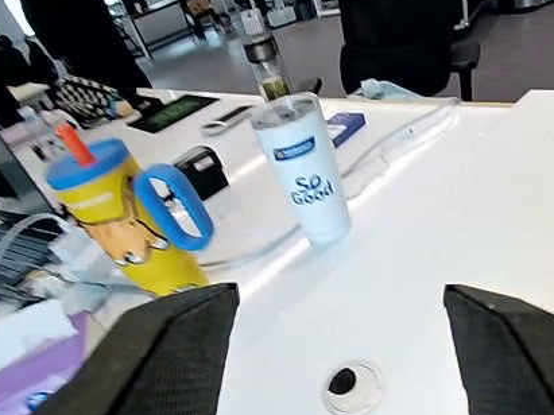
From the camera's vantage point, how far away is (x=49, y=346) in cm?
45.5

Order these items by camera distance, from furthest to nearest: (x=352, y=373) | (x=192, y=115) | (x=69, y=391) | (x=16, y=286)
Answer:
(x=192, y=115), (x=16, y=286), (x=352, y=373), (x=69, y=391)

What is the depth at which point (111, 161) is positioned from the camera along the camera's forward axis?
438 mm

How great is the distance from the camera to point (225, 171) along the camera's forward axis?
34.30 inches

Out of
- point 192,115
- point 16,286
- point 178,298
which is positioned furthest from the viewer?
point 192,115

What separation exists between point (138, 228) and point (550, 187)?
483 mm

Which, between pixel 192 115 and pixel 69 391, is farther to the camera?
pixel 192 115

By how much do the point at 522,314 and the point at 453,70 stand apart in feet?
4.51

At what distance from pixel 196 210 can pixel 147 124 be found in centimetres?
100.2

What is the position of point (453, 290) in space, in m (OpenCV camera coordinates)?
(0.041, 0.019, 0.089)

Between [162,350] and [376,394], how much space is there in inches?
12.23

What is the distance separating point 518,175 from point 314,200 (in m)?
0.27

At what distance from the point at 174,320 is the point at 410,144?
0.68 meters

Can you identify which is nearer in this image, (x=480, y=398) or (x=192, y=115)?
(x=480, y=398)

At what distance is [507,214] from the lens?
46.0 centimetres

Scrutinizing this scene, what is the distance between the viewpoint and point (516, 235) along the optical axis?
1.398 feet

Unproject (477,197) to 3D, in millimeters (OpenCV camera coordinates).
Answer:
(261, -15, 508)

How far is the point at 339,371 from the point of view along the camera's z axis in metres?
0.36

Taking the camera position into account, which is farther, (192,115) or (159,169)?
(192,115)

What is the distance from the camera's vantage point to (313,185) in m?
0.50

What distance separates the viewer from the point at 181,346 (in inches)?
2.83

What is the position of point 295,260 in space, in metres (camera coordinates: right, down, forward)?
(0.025, 0.071, 0.540)

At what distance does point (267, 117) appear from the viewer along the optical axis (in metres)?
0.50
